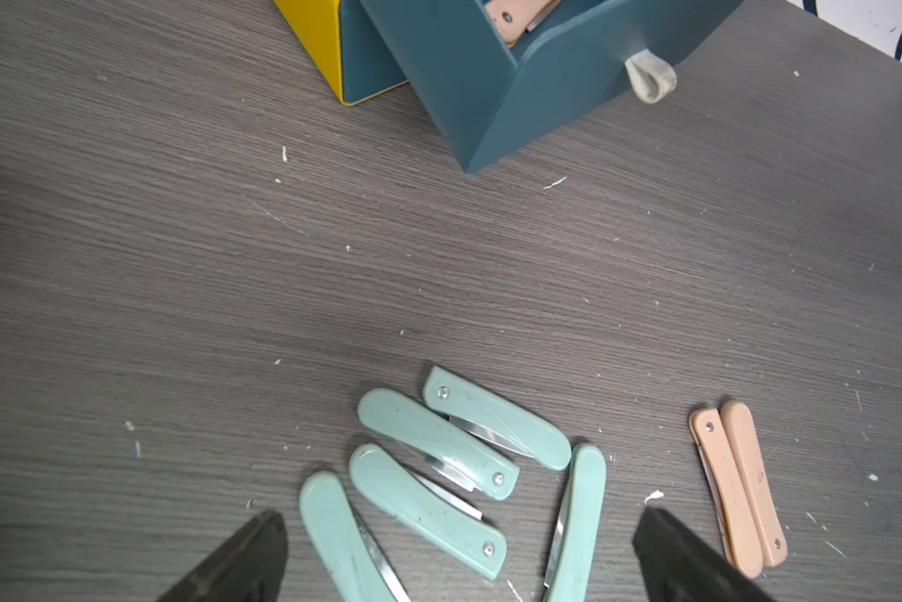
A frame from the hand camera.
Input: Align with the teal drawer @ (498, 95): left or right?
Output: I'd say right.
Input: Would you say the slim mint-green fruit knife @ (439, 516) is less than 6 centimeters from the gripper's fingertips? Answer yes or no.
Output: no
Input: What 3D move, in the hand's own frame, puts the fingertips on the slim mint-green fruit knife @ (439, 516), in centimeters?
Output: Shift 1 centimeter to the left, 9 centimeters down and 7 centimeters forward.
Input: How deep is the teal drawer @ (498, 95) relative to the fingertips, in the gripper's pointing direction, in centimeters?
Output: 8 centimeters in the pointing direction.
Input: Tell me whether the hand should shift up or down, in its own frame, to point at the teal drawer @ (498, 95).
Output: To aim directly at the teal drawer @ (498, 95), the end effector must shift, in its own frame, up.
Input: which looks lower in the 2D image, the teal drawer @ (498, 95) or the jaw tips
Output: The jaw tips are lower in the 2D image.
